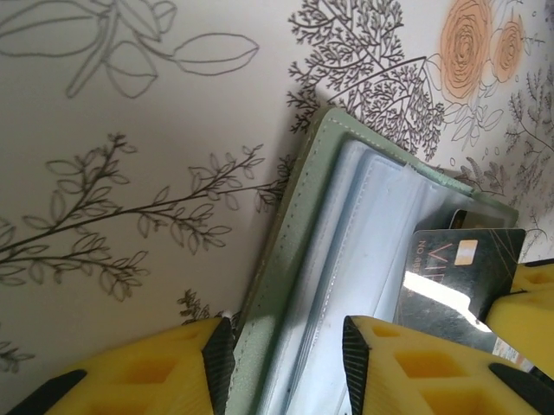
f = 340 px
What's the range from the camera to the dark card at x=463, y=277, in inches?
5.6

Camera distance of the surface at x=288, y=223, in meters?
0.095

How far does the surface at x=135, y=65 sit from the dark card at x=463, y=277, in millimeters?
142

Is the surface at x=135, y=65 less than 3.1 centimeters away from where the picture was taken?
no

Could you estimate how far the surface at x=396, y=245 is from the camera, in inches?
5.0

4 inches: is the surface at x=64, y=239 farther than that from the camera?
no

